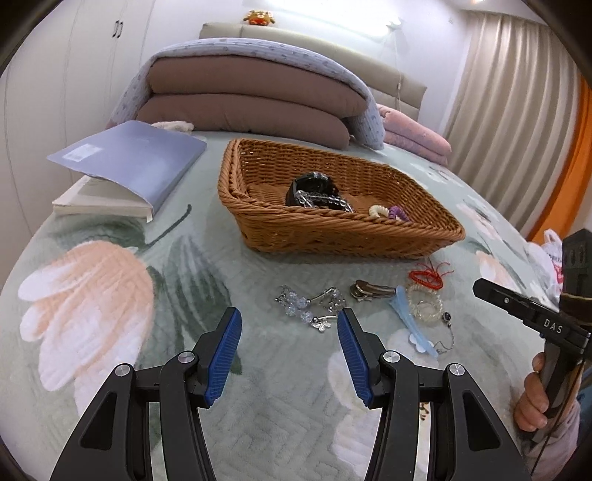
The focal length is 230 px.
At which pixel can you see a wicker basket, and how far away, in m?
(333, 229), 0.167 m

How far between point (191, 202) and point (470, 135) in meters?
2.359

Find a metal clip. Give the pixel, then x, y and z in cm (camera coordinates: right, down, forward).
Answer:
(370, 291), at (7.2, 3.4, 19.7)

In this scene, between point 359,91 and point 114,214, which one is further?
point 359,91

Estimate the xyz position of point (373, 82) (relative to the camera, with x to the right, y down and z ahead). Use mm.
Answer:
(649, -1349, 1349)

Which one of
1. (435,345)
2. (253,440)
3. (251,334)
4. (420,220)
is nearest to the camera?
(253,440)

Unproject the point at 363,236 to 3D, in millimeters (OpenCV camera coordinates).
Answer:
(65, -15, 200)

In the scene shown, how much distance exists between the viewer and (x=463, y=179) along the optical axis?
5.213 ft

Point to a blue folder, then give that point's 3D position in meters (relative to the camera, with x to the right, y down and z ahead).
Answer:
[137,163], at (-0.197, -0.115, 0.227)

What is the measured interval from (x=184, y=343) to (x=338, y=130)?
663mm

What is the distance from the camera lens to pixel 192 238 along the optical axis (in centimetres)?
20.6

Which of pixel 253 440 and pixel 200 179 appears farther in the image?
pixel 200 179

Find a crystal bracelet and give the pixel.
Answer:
(296,305)

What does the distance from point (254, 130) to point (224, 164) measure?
42.9 centimetres

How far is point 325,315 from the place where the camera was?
0.578 feet

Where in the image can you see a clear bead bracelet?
(426, 309)

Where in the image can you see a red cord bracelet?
(426, 279)

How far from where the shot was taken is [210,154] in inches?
14.94

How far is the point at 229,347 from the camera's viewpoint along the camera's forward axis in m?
0.092

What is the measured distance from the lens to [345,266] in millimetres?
225

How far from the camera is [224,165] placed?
0.632 feet

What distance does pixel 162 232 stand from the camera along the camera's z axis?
7.93 inches

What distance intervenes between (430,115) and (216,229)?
2508 millimetres
